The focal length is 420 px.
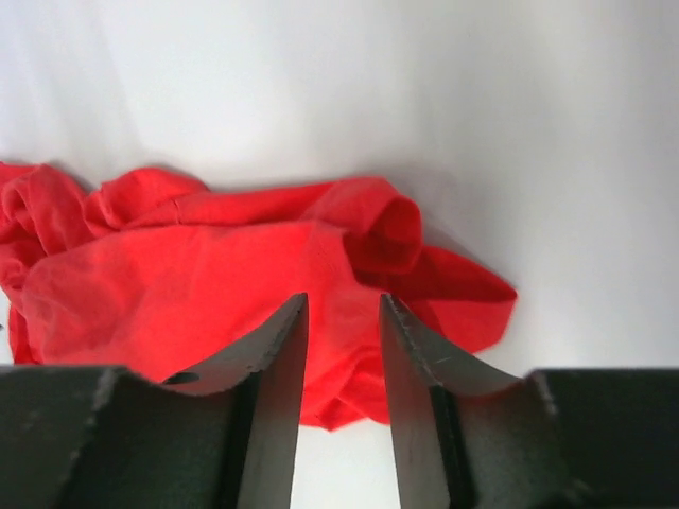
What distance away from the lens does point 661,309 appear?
0.18m

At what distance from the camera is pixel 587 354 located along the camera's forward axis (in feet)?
0.66

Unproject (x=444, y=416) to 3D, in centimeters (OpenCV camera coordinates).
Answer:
(1.6, 2.3, 6.4)

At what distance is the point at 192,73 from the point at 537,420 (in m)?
0.34

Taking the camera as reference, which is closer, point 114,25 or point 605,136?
point 605,136

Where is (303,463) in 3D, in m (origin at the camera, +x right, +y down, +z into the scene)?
(-0.025, 0.143, 0.306)

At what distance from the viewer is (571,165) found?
193 mm

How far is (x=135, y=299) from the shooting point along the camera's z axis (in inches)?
12.03

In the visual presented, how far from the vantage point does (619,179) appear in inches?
7.25

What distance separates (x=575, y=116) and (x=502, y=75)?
40 mm

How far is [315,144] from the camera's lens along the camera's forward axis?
26.0cm

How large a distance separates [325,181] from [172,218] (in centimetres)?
11.7

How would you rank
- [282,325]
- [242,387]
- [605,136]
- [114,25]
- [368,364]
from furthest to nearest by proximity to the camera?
[114,25] > [368,364] > [605,136] > [282,325] > [242,387]

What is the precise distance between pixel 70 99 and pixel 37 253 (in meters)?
0.15

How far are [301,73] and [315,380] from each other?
0.19 meters

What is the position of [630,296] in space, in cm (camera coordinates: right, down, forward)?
(13.5, 1.2, 18.9)

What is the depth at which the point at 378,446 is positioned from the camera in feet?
0.89

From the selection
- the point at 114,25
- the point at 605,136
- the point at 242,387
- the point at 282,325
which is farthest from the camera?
the point at 114,25

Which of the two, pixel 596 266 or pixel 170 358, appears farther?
pixel 170 358

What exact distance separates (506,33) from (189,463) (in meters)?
0.23

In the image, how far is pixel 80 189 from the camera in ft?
1.19

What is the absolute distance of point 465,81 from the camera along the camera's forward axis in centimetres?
21.1
